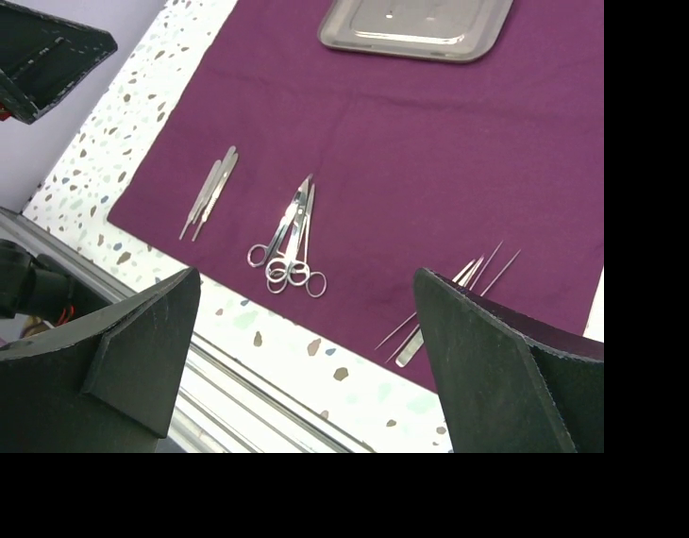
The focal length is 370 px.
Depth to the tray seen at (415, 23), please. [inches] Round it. about 19 in
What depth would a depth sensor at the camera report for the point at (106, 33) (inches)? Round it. about 10 in
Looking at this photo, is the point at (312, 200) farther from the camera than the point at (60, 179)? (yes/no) no
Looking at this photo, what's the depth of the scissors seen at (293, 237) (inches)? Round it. about 17 in
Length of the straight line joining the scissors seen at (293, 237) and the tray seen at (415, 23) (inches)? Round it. about 13 in
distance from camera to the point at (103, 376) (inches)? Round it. about 3 in
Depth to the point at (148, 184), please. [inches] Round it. about 22 in
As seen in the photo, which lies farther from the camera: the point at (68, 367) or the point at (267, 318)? the point at (267, 318)
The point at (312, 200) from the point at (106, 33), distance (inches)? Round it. about 10 in
